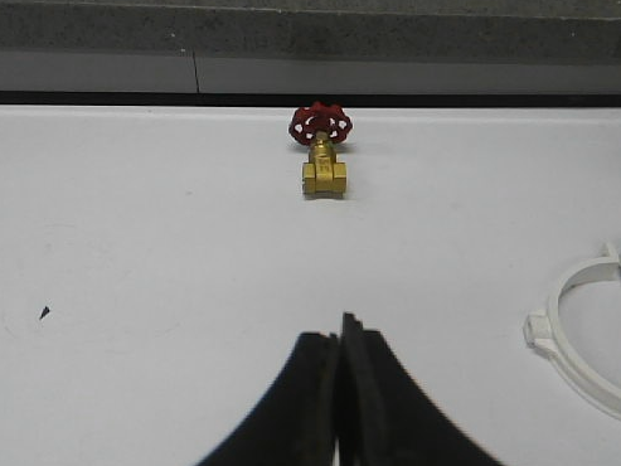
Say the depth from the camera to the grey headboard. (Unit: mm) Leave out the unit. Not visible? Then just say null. null
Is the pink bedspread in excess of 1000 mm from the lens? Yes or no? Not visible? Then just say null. null
